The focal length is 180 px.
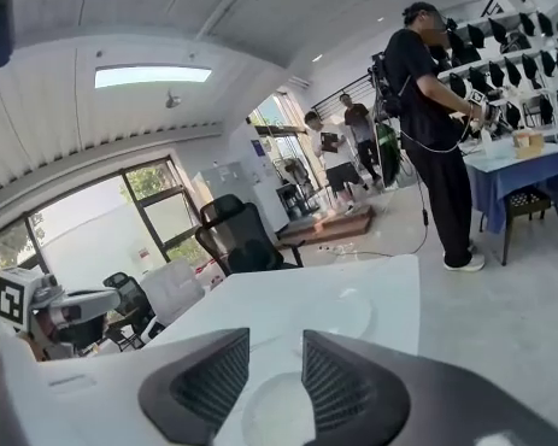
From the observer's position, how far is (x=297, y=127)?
238.13 inches

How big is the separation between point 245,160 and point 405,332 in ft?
14.218

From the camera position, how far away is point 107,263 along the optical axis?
208.4cm

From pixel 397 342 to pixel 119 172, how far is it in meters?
3.783

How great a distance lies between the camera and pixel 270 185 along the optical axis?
3969mm

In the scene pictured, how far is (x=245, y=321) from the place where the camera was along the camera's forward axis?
1.273ft

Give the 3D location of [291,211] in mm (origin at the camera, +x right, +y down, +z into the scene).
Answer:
(289, -277, 4339)

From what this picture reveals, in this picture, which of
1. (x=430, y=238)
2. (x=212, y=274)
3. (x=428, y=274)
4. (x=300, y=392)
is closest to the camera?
(x=300, y=392)

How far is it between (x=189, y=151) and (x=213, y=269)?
2.270m

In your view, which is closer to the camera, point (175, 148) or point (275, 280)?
point (275, 280)

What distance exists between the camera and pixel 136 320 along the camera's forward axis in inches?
56.41

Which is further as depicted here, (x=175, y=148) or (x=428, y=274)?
(x=175, y=148)

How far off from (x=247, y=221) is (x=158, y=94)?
2.327 metres

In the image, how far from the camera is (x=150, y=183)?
2.835 meters

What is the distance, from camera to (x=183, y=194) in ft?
10.543

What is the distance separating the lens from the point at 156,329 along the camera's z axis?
3.611 feet

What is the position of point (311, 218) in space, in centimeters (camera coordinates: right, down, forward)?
(63.6, -8.7, 352.5)

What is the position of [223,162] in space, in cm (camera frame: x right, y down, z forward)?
(-115.3, -129.2, 366.6)

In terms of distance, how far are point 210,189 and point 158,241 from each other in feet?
4.037

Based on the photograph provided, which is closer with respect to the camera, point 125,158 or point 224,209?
point 224,209

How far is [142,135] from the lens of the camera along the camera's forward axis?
2.503 meters

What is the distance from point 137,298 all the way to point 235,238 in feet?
5.256

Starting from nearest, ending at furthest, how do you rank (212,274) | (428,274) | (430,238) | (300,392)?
1. (300,392)
2. (428,274)
3. (430,238)
4. (212,274)
